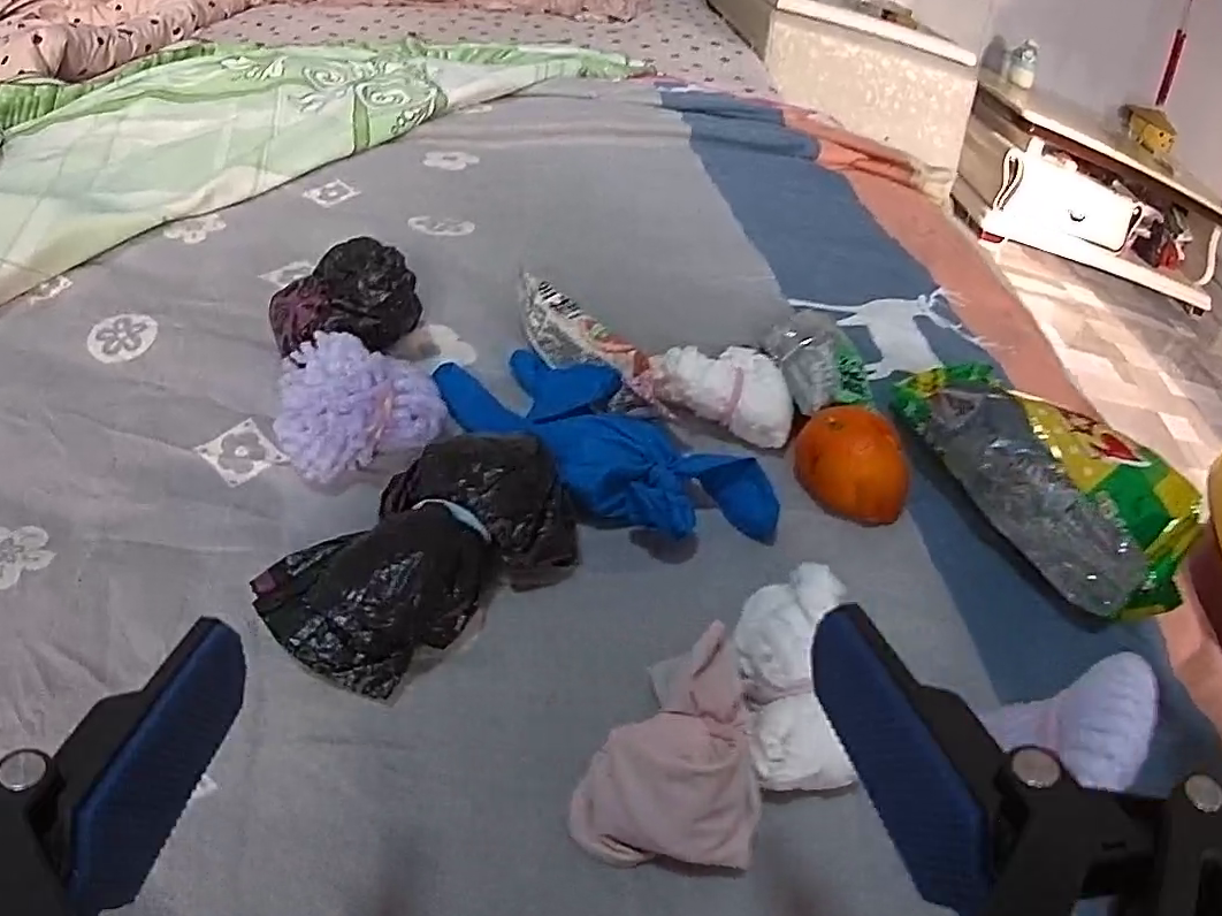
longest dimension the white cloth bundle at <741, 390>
~70 mm
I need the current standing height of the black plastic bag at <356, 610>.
~31 mm
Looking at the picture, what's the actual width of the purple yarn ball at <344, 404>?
~69 mm
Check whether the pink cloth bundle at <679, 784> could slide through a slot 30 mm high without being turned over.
No
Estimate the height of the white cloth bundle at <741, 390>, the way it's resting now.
~23 mm
